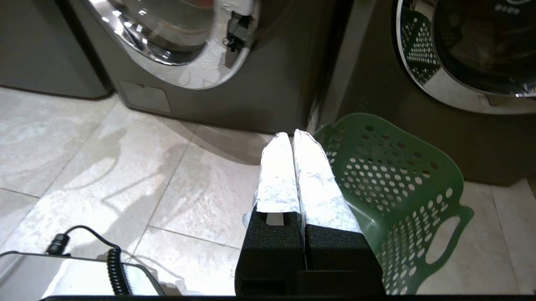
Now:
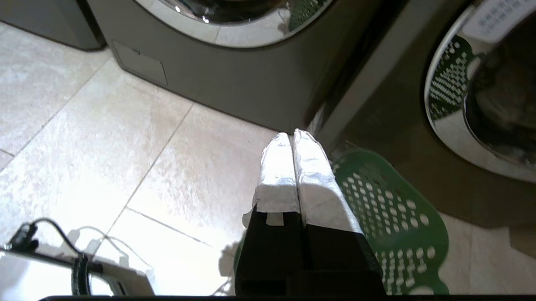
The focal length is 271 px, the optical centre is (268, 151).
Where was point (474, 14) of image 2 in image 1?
out of view
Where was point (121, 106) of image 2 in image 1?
[132, 139]
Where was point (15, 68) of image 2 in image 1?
[35, 125]
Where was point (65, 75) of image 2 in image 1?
[79, 122]
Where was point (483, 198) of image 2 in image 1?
[488, 148]
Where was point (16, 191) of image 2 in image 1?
[44, 228]
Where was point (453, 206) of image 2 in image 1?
[464, 167]
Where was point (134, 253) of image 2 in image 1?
[162, 267]
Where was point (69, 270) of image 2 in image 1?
[105, 262]
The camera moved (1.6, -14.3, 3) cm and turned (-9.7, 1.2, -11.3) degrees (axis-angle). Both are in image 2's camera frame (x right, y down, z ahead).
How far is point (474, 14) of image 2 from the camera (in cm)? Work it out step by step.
Match in image 1: out of view, so can't triangulate
Depth ≈ 37.9 cm
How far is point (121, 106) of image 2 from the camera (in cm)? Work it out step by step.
Match in image 1: (132, 139)
Lens distortion: small
Without the rotation = (132, 139) rotated by (9.7, -1.2, 11.3) degrees = (130, 64)
Disparity in y = 64 - 106 = -42 px
Pixels from centre = 64 - 151 = -87 px
Depth = (focal length * move down - pixels from centre * move ahead) / disparity = (271 * (-14.3) - (-87) * 3) / (-42) = (-3875.3 - (-261)) / (-42) = -3614.3 / (-42) = 86.1 cm
